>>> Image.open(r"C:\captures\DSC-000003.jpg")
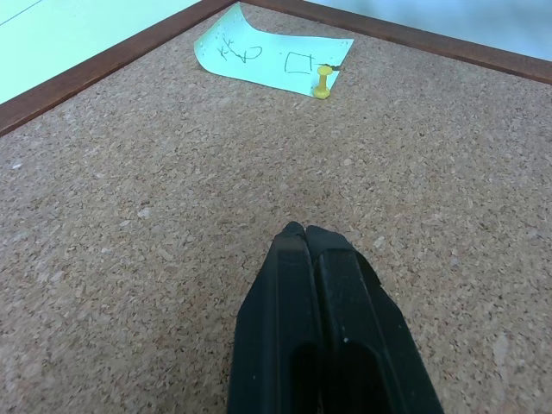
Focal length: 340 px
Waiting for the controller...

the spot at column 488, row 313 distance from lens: 9.5 cm
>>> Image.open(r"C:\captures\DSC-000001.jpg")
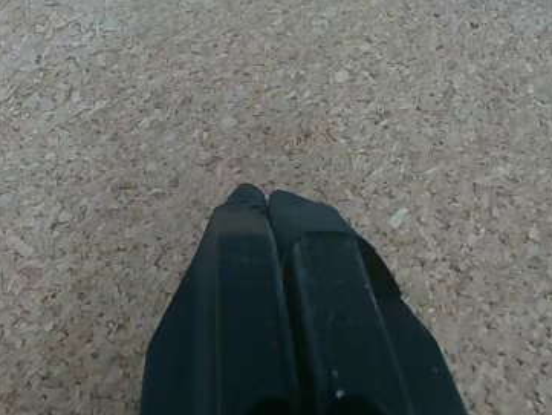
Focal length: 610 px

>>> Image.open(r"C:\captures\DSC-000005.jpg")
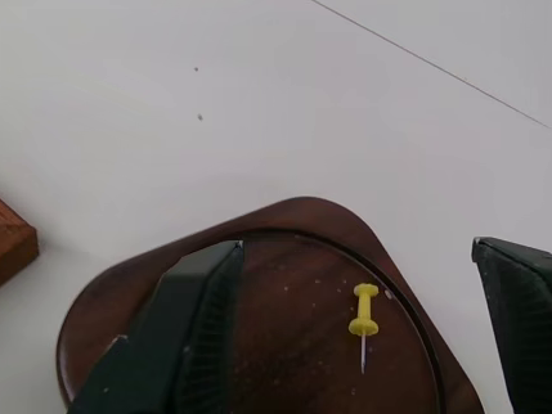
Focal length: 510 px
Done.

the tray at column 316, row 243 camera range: 14.6 cm
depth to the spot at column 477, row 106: 22.6 cm
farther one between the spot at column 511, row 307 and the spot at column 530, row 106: the spot at column 530, row 106
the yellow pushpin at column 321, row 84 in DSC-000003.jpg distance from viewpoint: 15.6 cm
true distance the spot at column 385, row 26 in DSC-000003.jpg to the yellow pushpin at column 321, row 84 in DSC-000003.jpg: 8.1 cm
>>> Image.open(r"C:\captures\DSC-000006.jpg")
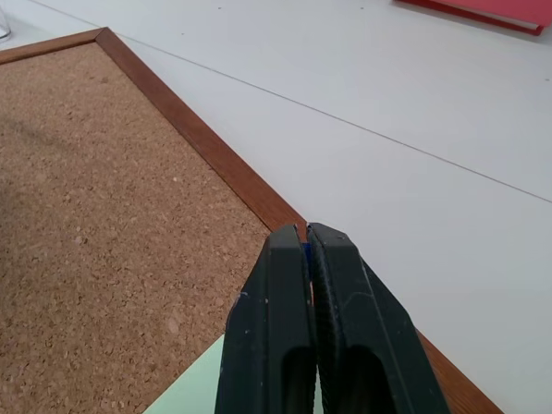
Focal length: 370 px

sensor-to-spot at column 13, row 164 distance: 20.2 cm
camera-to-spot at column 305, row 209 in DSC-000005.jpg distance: 14.9 cm
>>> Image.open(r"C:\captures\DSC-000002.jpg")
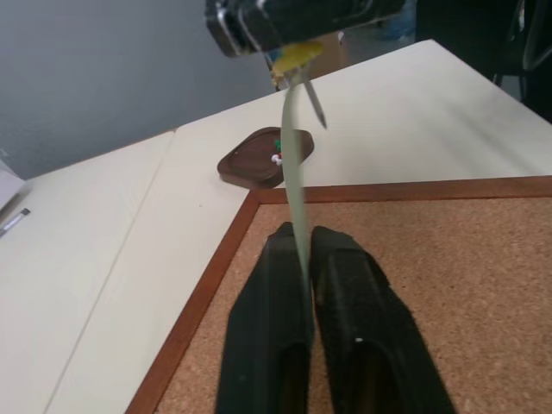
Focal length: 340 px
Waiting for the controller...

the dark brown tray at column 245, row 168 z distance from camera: 34.1 cm
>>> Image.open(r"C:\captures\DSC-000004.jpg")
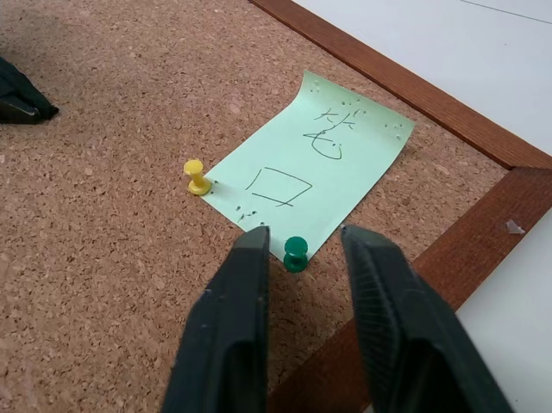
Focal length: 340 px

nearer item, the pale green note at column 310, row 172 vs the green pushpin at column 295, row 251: the green pushpin
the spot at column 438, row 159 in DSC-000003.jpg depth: 13.3 cm
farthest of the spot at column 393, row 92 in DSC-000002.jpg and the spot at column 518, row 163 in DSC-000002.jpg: the spot at column 393, row 92 in DSC-000002.jpg
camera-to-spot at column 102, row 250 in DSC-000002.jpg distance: 34.3 cm
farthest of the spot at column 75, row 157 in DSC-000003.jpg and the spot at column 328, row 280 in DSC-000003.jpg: the spot at column 75, row 157 in DSC-000003.jpg
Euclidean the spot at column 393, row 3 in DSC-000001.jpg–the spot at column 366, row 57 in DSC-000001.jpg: 2.1 cm
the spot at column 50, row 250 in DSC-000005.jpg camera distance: 12.8 cm
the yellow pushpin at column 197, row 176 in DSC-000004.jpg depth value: 11.5 cm
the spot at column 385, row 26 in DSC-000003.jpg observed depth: 20.1 cm
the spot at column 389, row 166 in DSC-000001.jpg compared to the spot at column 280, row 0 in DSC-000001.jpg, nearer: the spot at column 389, row 166 in DSC-000001.jpg
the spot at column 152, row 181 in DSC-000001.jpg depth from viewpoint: 11.3 cm
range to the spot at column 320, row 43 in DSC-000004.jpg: 17.7 cm
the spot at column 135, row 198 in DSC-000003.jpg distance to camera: 12.0 cm
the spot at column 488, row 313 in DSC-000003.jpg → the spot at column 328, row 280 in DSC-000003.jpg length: 5.8 cm
